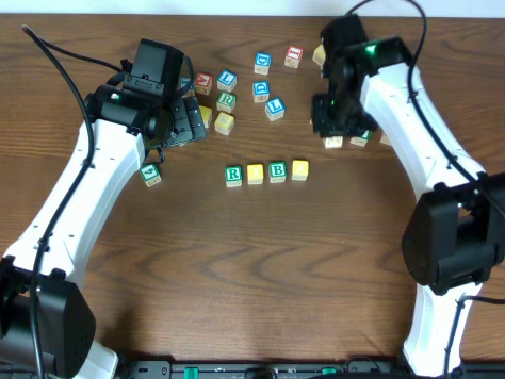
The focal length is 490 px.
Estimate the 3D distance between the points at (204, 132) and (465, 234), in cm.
38.8
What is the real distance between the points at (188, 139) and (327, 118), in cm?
23.0
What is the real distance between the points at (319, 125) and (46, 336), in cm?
51.5
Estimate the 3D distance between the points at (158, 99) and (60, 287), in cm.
24.1
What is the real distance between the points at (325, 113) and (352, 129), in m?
0.049
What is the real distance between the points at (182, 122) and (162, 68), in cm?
13.5
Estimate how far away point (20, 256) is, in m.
0.426
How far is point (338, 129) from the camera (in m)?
0.776
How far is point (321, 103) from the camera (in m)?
0.786
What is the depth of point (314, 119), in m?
0.779
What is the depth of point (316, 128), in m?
0.775
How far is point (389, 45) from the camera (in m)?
0.614
